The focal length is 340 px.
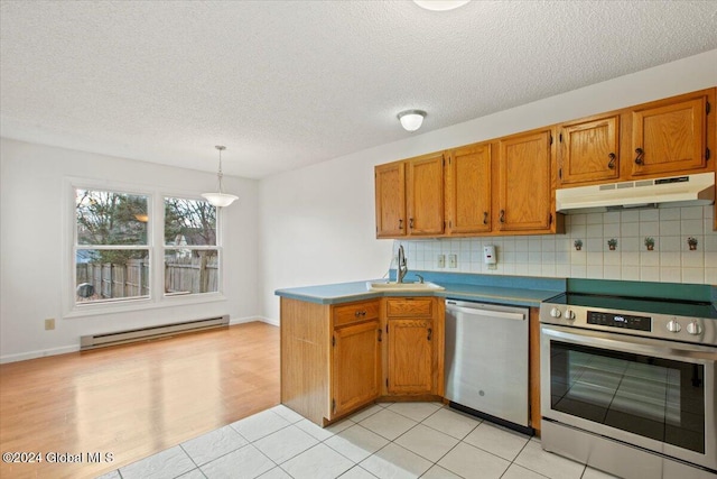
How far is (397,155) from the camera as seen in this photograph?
3904 mm

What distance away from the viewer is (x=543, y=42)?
2049 mm

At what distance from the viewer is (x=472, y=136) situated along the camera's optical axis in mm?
3299

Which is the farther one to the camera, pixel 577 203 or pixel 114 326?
pixel 114 326

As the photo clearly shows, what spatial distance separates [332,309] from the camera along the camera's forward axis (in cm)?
240

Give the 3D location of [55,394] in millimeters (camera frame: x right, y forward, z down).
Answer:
(-2680, 3020, 1367)

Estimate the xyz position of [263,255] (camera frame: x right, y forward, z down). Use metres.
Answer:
(-1.66, 5.99, 0.28)

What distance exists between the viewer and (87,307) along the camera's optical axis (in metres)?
4.40

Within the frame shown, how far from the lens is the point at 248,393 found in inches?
120

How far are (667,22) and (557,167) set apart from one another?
3.01ft

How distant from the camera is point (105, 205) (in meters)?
4.61

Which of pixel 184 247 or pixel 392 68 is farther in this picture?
pixel 184 247

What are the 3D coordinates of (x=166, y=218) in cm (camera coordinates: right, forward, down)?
(-288, 511, -32)

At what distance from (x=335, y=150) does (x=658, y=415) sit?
3.72 metres

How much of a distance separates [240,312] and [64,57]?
174 inches

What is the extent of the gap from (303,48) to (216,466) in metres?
2.56

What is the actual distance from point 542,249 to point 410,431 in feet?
5.74

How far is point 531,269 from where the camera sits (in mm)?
2852

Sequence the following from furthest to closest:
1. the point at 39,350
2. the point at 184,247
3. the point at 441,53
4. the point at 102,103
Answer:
1. the point at 184,247
2. the point at 39,350
3. the point at 102,103
4. the point at 441,53

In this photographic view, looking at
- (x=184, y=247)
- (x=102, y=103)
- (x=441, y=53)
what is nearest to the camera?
(x=441, y=53)

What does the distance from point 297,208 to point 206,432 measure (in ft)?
11.2

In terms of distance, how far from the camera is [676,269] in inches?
87.9

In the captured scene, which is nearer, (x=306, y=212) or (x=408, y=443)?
(x=408, y=443)
